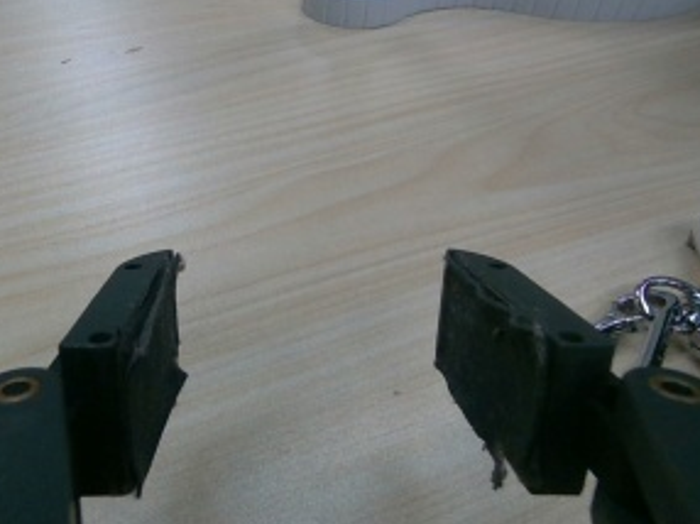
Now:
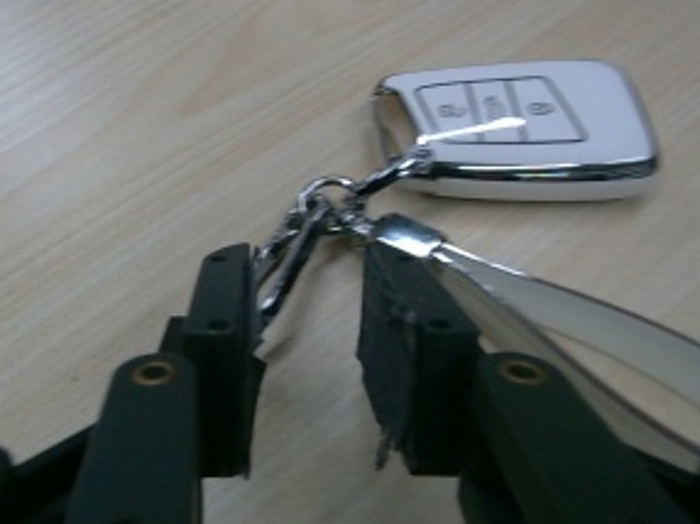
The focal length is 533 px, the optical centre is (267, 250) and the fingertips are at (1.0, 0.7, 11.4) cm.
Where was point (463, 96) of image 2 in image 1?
out of view
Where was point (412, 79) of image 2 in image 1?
out of view
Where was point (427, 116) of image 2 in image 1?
out of view
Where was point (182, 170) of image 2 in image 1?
[492, 234]
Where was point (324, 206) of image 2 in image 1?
[673, 304]
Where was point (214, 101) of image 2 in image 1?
[518, 184]
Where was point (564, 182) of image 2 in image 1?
out of view
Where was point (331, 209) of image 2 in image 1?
[678, 308]
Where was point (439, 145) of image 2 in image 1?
out of view
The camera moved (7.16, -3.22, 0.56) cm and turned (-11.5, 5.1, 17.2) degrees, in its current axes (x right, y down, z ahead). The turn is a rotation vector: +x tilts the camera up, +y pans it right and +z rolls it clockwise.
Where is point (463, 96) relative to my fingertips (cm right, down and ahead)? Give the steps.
Same point in image 1: out of view, so can't triangulate
Estimated depth ≈ 13.5 cm
Right of the camera = (x - centre x) × depth / focal length = (463 - 267) × 13.5 / 533 = 5.0 cm
Down from the camera = (y - centre y) × depth / focal length = (96 - 250) × 13.5 / 533 = -3.9 cm
Offset = (right, down, depth) - fingertips = (5.0, -3.9, 13.5) - (1.0, 0.7, 11.4) = (4.0, -4.6, 2.1) cm
Between the fingers? no
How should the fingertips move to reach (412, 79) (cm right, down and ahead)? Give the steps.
Same point in image 1: out of view, so can't triangulate
Estimated depth ≈ 13.6 cm
Right of the camera = (x - centre x) × depth / focal length = (412 - 267) × 13.6 / 533 = 3.7 cm
Down from the camera = (y - centre y) × depth / focal length = (79 - 250) × 13.6 / 533 = -4.4 cm
Offset = (right, down, depth) - fingertips = (3.7, -4.4, 13.6) - (1.0, 0.7, 11.4) = (2.7, -5.1, 2.2) cm
Between the fingers? no
